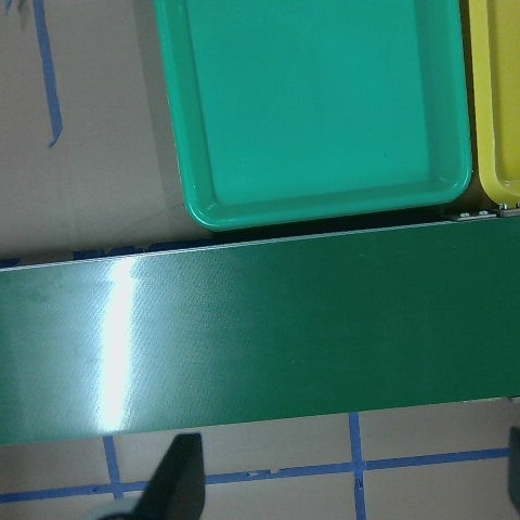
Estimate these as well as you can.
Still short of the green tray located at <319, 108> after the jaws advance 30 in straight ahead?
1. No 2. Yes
1
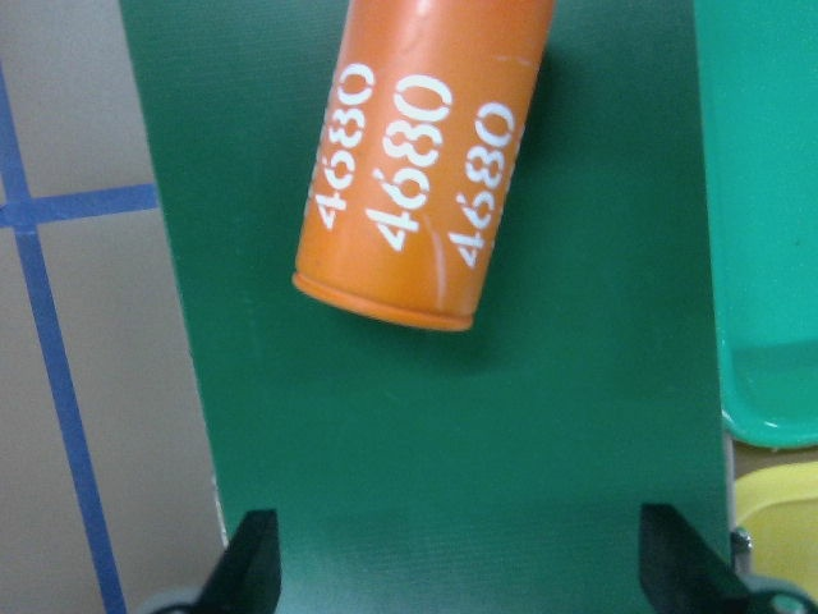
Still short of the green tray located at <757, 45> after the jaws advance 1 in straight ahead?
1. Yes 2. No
1
